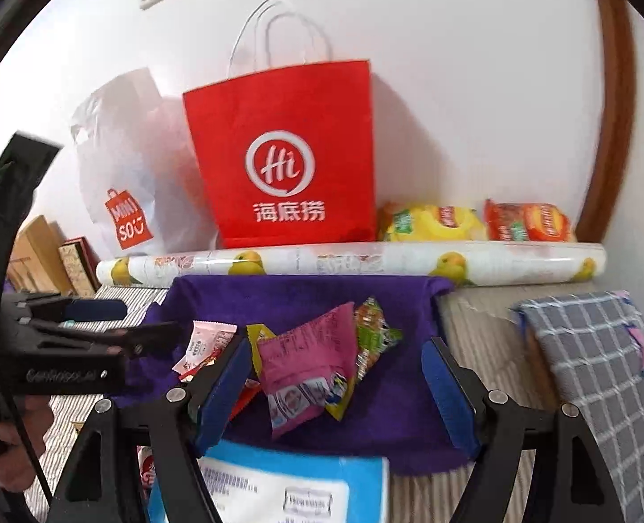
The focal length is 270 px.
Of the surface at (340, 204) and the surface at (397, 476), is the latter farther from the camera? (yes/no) No.
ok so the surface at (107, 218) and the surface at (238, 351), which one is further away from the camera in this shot The surface at (107, 218).
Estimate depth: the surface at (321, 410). ~195 millimeters.
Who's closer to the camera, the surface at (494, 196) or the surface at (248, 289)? The surface at (248, 289).
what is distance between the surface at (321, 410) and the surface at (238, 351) ~132 millimeters.
